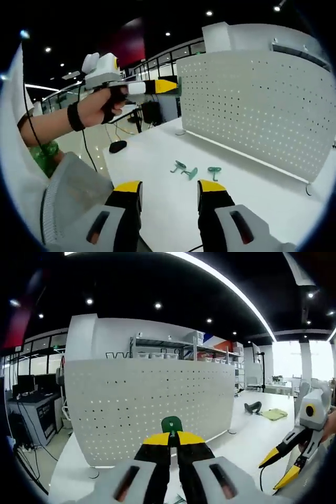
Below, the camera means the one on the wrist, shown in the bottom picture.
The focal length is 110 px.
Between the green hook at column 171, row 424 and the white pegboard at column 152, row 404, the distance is 0.2 meters.
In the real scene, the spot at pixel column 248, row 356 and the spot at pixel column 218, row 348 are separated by 2.1 meters, point to point.
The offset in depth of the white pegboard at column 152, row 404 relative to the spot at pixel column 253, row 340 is -4.0 meters.
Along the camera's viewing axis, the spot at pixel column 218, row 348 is 4.0 meters out.
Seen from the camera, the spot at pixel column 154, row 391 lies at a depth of 0.3 meters.
